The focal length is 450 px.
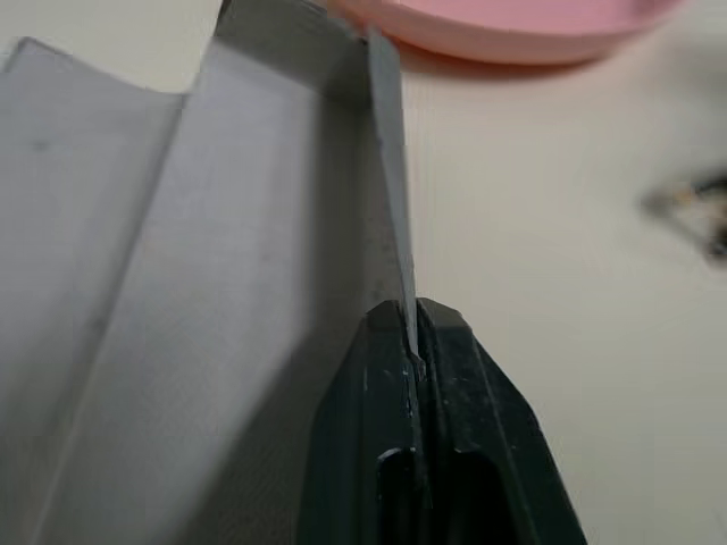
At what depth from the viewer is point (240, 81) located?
0.136 meters

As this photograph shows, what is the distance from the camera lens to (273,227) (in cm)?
11.2

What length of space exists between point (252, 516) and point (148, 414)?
26 mm

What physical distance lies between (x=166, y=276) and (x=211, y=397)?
0.093 feet

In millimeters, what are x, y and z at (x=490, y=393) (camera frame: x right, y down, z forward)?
(18, 17, 64)

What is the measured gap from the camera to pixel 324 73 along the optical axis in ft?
0.465

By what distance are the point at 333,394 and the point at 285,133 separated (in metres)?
0.090

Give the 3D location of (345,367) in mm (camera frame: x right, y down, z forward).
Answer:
(-3, 15, 71)

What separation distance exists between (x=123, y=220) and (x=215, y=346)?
38mm

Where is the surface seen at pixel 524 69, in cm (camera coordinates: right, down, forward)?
(6.8, -8.7, 18.7)

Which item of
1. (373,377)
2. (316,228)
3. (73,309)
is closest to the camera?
(373,377)

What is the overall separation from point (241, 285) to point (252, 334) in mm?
12

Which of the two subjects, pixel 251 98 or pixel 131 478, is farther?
pixel 251 98

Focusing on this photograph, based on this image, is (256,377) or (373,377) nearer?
(373,377)

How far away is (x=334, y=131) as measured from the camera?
0.453ft

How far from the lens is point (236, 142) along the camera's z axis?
0.123m

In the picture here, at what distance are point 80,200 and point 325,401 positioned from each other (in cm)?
7.6

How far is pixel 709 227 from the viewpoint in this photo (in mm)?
141

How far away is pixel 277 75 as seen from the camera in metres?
0.142

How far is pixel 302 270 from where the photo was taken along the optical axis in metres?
0.107

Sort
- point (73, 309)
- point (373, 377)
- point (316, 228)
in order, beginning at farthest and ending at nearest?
point (316, 228) > point (73, 309) > point (373, 377)

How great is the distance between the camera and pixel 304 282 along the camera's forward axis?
0.346 ft

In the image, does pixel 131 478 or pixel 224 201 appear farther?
pixel 224 201
